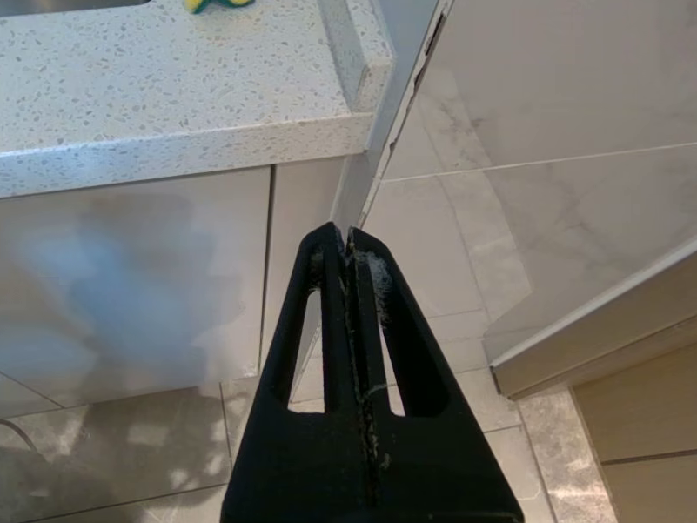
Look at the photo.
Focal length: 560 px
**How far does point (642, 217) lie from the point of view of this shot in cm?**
48 centimeters

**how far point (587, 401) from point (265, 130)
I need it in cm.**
80 centimeters

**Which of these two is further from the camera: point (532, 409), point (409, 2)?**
point (532, 409)

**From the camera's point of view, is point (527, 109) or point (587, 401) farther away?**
point (587, 401)

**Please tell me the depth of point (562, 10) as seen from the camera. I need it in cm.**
24 centimeters

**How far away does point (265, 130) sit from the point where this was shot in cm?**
29 centimeters

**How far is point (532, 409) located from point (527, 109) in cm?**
75 centimeters

